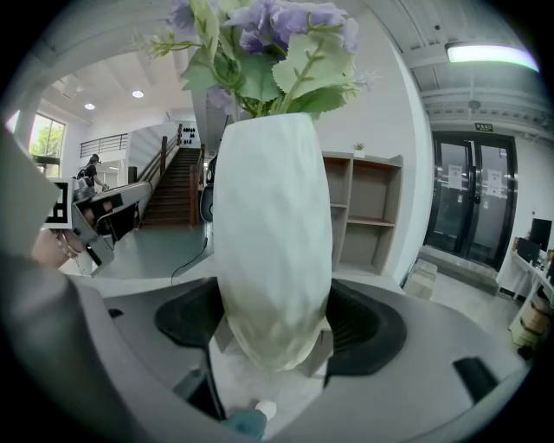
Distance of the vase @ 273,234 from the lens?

56 mm, roughly.

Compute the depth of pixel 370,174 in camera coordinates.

Its depth is about 585 mm.

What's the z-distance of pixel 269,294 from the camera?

About 57 mm.

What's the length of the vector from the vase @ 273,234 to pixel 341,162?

~668 mm

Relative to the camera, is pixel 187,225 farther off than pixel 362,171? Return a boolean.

True

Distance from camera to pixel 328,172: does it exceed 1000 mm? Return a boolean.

False

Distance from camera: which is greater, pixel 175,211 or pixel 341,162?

The farther one is pixel 175,211.

